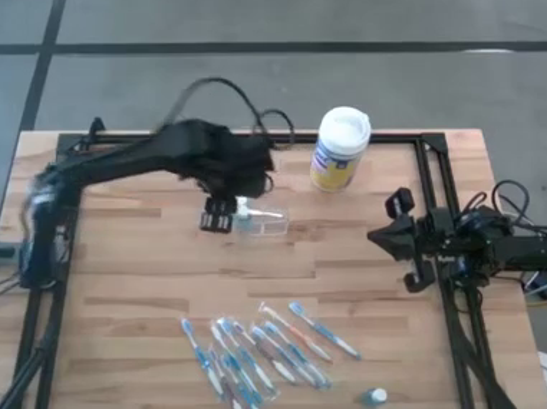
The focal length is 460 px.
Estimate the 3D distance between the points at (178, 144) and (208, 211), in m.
0.194
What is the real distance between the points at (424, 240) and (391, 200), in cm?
10.8
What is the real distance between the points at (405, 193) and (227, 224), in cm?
33.6
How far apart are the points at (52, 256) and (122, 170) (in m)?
0.361
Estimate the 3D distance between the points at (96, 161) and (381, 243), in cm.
50.0
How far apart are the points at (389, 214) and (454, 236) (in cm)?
14.2
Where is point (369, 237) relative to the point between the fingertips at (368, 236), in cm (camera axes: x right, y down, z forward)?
0.2, 0.2, -0.4
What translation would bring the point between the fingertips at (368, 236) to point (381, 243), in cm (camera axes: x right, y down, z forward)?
2.4, 1.3, 0.4
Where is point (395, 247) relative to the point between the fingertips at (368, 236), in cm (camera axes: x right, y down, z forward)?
5.4, 2.2, 1.6
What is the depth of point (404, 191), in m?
0.848
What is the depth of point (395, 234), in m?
0.832
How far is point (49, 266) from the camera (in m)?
0.907
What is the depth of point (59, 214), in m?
0.701
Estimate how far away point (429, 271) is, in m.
0.766
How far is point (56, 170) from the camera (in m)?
0.665
